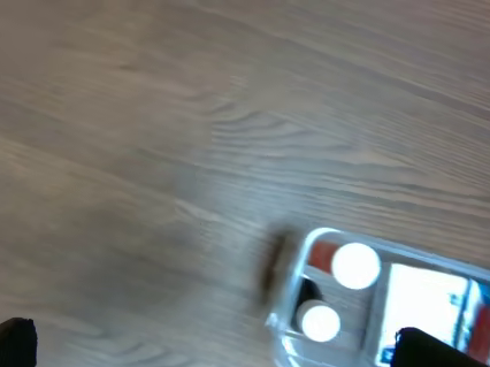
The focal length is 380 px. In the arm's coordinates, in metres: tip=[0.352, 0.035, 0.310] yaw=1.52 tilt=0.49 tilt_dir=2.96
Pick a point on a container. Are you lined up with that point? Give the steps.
Container: pixel (338, 361)
Going straight down, the gripper lands at: (192, 246)
Offset right in the picture ≈ 0.168 m
Offset up in the picture ≈ -0.131 m
Picture right, in the arm's axes = (cos(yaw), sin(yaw)) = (cos(1.52), sin(1.52)) = (0.051, 0.999)
Picture up, in the arm's axes = (-sin(yaw), cos(yaw)) = (-0.999, 0.051)
Move = offset right · picture right + offset up · picture up = 0.168 · (0.051, 0.999) + (-0.131) · (-0.999, 0.051) = (0.139, 0.161) m
Target = tip + move = (0.352, 0.035) + (0.139, 0.161) = (0.491, 0.196) m
Length of the move = √(0.139² + 0.161²) = 0.213 m
Lined up (within 0.02 m)? 0.213 ≥ 0.02, so no
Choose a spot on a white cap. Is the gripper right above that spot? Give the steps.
White cap: pixel (355, 260)
Going straight down, the gripper lands at: (192, 246)
Offset right in the picture ≈ 0.121 m
Offset up in the picture ≈ 0.000 m
Picture right, in the arm's axes = (cos(yaw), sin(yaw)) = (cos(1.52), sin(1.52)) = (0.051, 0.999)
Picture up, in the arm's axes = (-sin(yaw), cos(yaw)) = (-0.999, 0.051)
Move = offset right · picture right + offset up · picture up = 0.121 · (0.051, 0.999) + 0.000 · (-0.999, 0.051) = (0.006, 0.121) m
Target = tip + move = (0.352, 0.035) + (0.006, 0.121) = (0.358, 0.156) m
Length of the move = √(0.006² + 0.121²) = 0.121 m
Lined up (within 0.02 m)? 0.121 ≥ 0.02, so no
